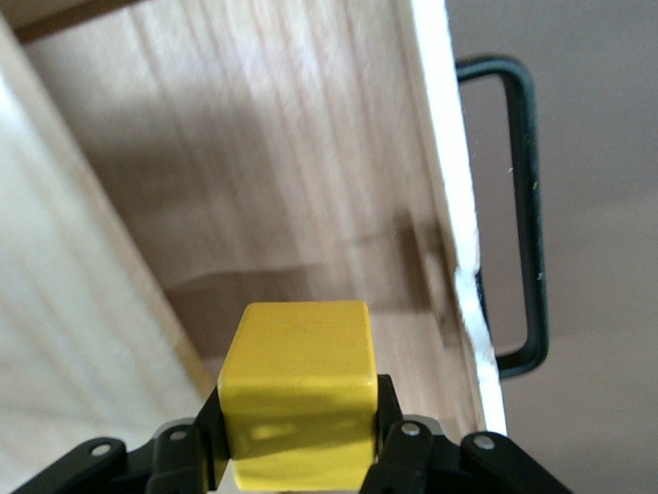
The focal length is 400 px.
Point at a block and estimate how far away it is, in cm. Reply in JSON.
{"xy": [298, 381], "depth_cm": 12.5}
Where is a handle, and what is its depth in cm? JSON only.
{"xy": [517, 362], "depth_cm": 21.2}
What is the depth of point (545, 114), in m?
0.298
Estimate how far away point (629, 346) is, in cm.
39.1
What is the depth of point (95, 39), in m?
0.165
